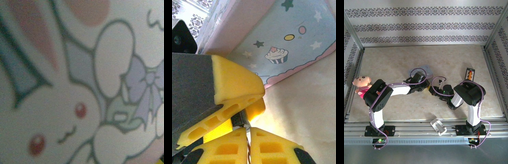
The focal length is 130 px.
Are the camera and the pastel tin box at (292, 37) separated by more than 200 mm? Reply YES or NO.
NO
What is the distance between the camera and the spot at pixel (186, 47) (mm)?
142 mm
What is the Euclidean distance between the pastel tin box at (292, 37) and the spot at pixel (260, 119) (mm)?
88 mm
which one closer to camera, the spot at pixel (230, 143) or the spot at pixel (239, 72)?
the spot at pixel (230, 143)
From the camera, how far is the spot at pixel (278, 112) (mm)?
123 mm
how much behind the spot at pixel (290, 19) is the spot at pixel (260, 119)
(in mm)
64 mm
